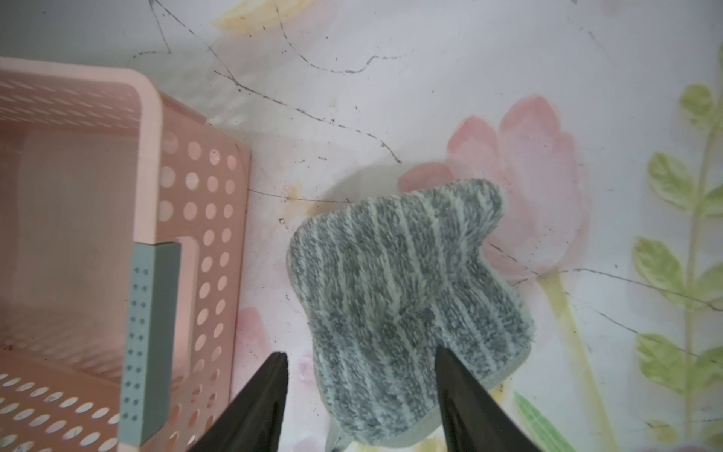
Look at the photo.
Distance the end effector must still advance to come level with the grey cloth seen at <400, 289>? (in mm) No need to be exact.
roughly 30 millimeters
Along the approach axis only, how far from the fingertips to the pink perforated basket seen at <119, 171>? (in mm) No need to be exact.
roughly 135 millimeters
To aim straight at the pink perforated basket seen at <119, 171>, how far up or down in the gripper frame should the gripper travel? (in mm) No need to be exact.
30 millimeters up
Compute the lateral displacement of the grey cloth seen at <400, 289> from the center of the fingertips. (in mm) No need to be exact.
19 millimeters to the right
In which direction and by how much should the end effector translate sideways to align with the pink perforated basket seen at <119, 171>? (in mm) No need to be exact.
195 millimeters to the left
